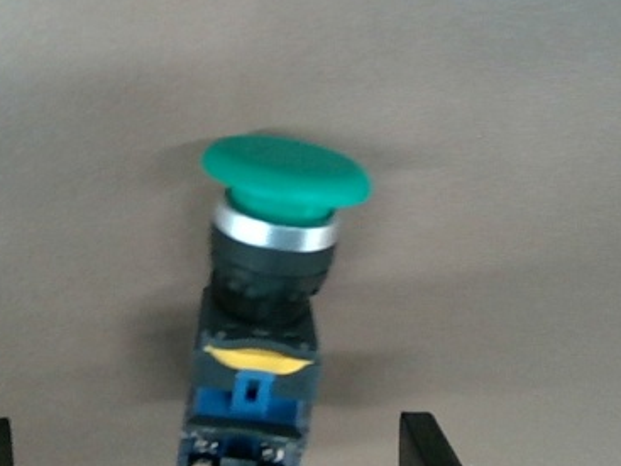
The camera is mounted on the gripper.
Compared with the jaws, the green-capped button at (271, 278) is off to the right.
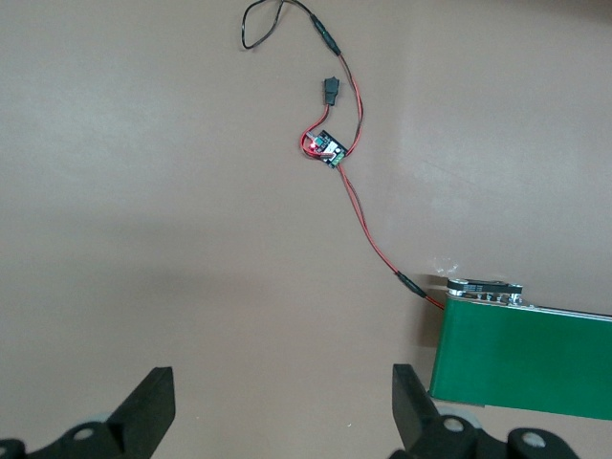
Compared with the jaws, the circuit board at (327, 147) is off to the right.
